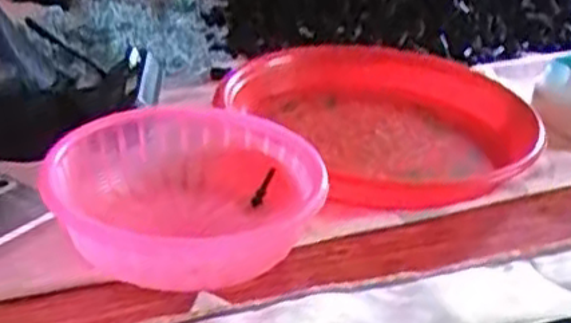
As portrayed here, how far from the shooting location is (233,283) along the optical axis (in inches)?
21.05

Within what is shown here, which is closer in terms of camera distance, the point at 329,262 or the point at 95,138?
the point at 329,262

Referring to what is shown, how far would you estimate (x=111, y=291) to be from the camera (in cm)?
53.0

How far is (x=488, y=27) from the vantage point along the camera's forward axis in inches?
36.64

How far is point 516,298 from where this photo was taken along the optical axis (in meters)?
0.506

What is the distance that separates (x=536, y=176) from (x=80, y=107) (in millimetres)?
405

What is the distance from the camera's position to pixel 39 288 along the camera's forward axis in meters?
0.532

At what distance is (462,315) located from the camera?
1.560 feet

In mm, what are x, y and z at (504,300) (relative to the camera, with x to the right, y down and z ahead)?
(129, 82, 496)

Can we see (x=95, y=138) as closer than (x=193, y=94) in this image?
Yes

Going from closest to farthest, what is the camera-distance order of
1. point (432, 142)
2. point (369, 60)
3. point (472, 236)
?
point (472, 236), point (432, 142), point (369, 60)

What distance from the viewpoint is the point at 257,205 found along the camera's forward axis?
0.627 m

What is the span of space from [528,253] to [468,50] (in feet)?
1.266

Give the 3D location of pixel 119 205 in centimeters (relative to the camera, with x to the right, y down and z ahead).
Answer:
(-12.1, 3.2, 62.6)

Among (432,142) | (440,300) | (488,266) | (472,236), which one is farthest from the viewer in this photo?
(432,142)

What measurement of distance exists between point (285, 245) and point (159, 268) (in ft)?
0.262

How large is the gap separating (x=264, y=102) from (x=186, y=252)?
1.049 ft

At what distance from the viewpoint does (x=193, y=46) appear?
35.33 inches

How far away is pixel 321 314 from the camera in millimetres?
479

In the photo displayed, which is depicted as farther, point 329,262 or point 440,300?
point 329,262

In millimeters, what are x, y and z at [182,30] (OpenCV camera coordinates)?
(-103, -131, 878)

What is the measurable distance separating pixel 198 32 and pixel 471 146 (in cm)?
32.5

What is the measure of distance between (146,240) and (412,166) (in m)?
0.268
